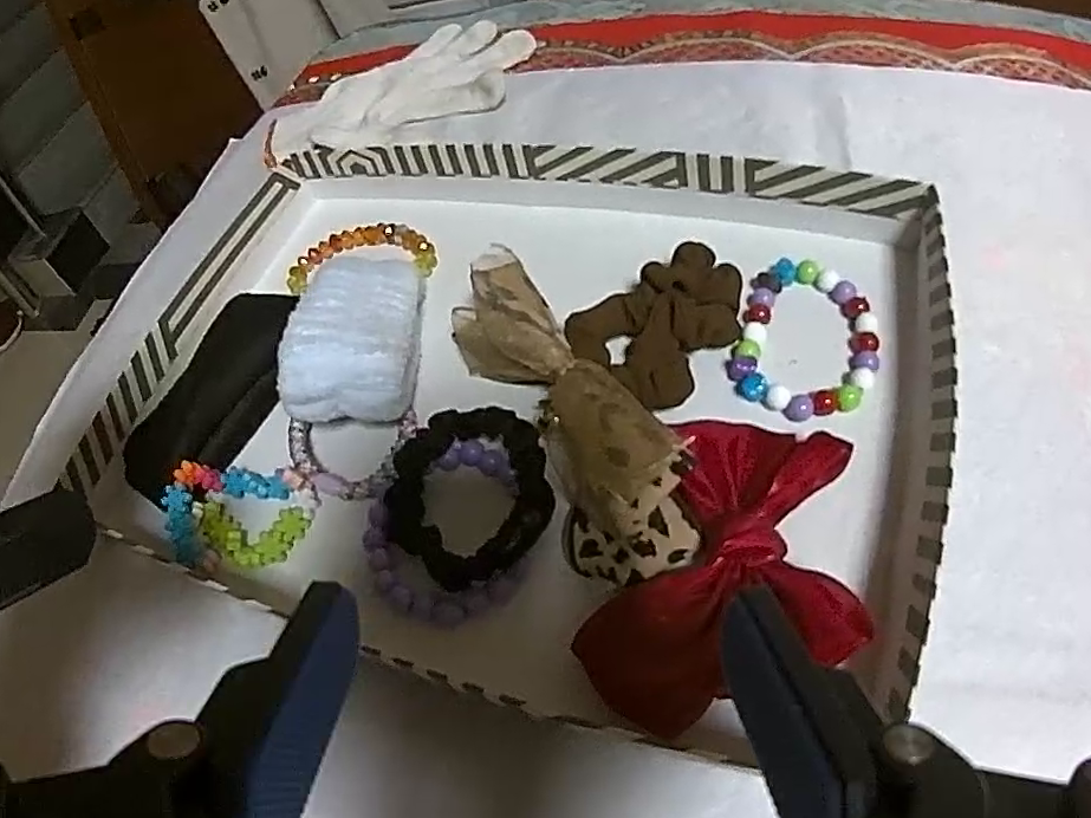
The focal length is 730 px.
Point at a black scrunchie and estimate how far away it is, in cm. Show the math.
Position in the image: (449, 427)
Endpoints: (409, 554), (535, 428)
Size in the image = √((535 - 409)² + (554 - 428)²) = 178 px
Actual size ≈ 6.2 cm
Depth = focal length × actual size / size in the image = 730 × 6.2 / 178 = 25.4 cm
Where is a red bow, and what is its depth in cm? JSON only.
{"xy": [647, 646], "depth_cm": 19.9}
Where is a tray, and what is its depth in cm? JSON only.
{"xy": [580, 213], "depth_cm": 33.3}
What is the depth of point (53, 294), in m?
1.87
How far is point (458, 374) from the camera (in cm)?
29.6
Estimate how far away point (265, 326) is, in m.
0.30
